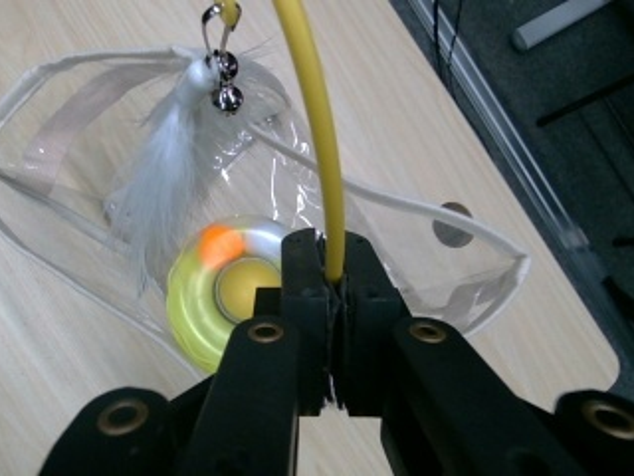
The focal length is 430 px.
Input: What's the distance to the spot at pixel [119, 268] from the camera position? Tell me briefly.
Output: 373 millimeters, roughly.
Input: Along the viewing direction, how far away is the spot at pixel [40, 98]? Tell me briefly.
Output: Roughly 372 millimeters from the viewpoint.
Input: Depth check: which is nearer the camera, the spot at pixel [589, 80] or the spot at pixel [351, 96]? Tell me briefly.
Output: Going with the spot at pixel [351, 96].
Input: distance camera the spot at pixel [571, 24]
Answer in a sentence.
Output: The camera is 1373 millimeters from the spot at pixel [571, 24].
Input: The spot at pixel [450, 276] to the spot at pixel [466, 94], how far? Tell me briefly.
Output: Roughly 979 millimeters.
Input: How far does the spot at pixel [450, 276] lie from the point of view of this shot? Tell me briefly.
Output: About 465 millimeters.
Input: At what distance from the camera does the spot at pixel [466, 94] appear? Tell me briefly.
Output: 1280 millimeters from the camera.
